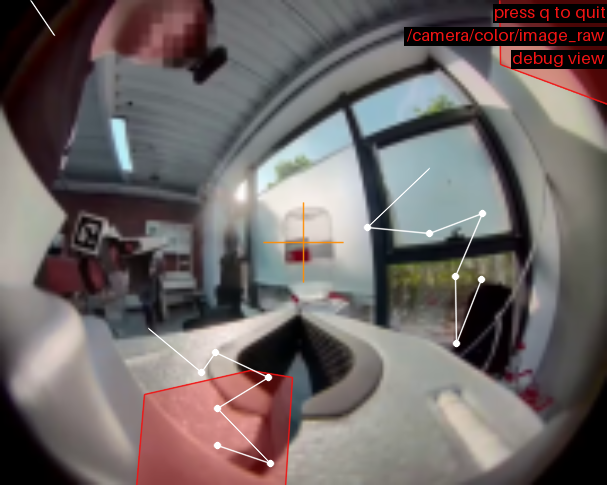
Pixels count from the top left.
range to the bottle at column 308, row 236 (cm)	60
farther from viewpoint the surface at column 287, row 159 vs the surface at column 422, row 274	surface at column 287, row 159
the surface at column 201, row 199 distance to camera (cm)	306
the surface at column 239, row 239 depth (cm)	241
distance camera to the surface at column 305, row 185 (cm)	138
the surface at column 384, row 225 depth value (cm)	84
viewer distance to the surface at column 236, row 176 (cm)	240
